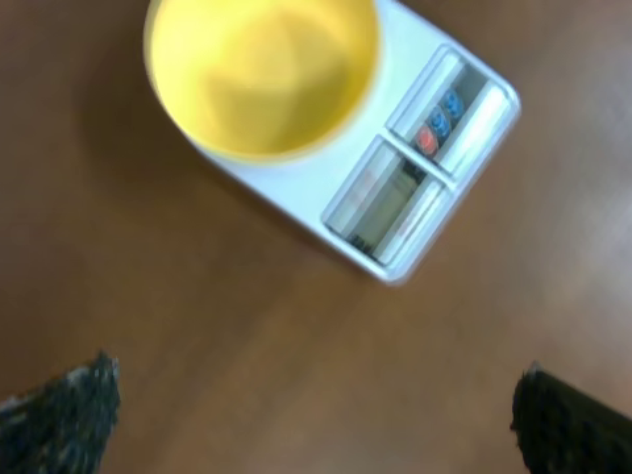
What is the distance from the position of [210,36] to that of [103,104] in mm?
108

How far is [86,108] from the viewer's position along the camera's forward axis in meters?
0.308

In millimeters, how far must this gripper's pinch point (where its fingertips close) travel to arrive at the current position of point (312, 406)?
216

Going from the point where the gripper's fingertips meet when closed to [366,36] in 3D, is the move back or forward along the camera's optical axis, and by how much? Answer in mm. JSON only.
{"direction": "forward", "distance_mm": 135}

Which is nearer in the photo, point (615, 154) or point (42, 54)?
point (615, 154)

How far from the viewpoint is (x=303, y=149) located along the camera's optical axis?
0.238 metres

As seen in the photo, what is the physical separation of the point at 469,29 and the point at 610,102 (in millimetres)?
109

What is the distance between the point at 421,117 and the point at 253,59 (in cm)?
11.2

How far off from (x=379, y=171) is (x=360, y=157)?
0.052 ft

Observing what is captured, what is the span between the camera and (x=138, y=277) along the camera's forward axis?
11.92 inches

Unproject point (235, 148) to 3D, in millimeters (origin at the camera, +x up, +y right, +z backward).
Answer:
(53, -49, -258)

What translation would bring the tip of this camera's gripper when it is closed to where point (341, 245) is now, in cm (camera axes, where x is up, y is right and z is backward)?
(2.8, 1.6, -18.0)

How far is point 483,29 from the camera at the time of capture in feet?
0.964

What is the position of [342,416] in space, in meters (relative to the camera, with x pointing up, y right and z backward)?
(-0.124, 0.019, -0.293)

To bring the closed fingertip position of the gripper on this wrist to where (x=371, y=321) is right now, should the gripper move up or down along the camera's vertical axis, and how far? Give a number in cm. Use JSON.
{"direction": "down", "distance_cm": 2.5}

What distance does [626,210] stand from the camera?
28.6 cm

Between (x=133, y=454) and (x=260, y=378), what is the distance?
105 mm

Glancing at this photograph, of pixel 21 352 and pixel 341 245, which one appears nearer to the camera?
pixel 341 245

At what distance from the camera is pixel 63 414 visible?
76mm

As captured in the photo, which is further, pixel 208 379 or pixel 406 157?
pixel 208 379

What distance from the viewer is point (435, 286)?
29.2 centimetres

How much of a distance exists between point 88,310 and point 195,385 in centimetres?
9.3

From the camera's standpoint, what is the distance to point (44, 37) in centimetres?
31.1

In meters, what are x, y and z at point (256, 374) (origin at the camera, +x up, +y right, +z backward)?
(-0.095, -0.042, -0.297)

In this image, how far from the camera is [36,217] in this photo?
0.308 m
